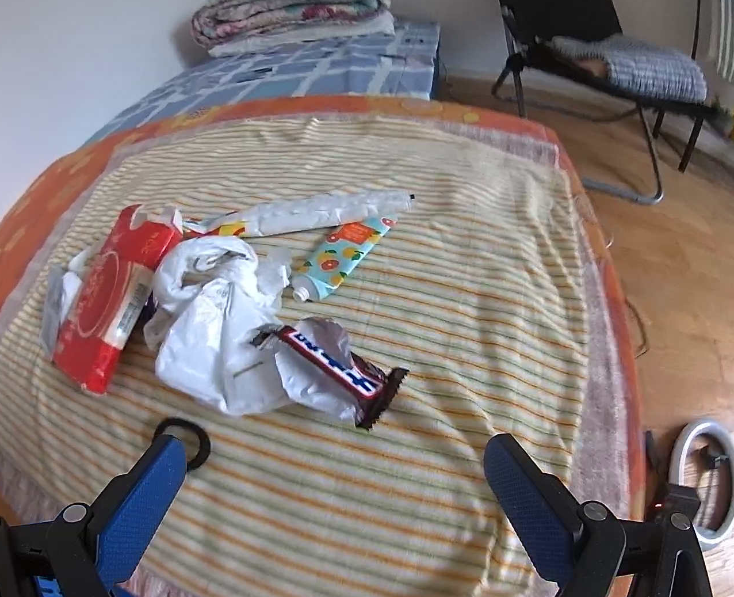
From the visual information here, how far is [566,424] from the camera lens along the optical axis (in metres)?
0.182

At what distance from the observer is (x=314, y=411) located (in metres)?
0.193

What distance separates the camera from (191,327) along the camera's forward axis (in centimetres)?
18.3

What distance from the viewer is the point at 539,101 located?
127.5 cm

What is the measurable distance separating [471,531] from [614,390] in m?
0.138

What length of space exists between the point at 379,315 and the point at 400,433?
0.261ft

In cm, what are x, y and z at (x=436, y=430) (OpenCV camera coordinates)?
(3.9, 7.1, 18.1)

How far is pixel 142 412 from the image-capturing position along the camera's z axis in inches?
7.57

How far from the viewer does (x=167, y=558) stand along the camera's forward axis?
138 mm

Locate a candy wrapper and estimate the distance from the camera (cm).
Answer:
(337, 365), 18.4 cm

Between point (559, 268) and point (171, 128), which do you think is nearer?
point (559, 268)

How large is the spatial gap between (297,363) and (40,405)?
244mm

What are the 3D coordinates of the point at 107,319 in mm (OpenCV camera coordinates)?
(-179, 10, 198)

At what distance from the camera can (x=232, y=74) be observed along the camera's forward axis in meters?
0.801

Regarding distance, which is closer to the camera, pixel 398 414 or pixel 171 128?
pixel 398 414

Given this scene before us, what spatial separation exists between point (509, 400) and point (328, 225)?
181mm

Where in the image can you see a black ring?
(184, 440)

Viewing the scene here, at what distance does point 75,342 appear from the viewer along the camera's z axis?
19.9 centimetres

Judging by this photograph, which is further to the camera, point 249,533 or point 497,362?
point 497,362
